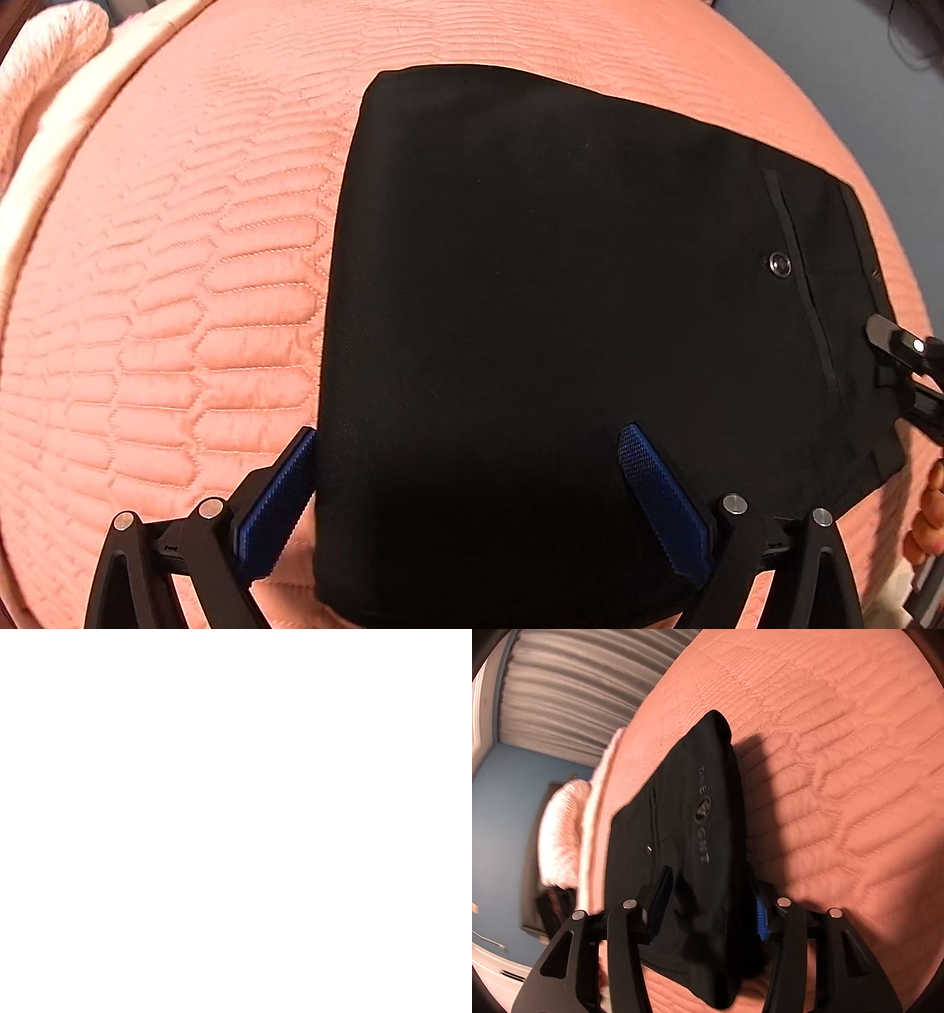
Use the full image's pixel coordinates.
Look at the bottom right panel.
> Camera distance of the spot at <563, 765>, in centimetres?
172.0 centimetres from the camera.
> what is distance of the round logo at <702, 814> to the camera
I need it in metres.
0.124 metres.
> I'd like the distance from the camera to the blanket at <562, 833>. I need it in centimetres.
Around 90.3 centimetres.
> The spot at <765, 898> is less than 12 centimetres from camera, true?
Yes.
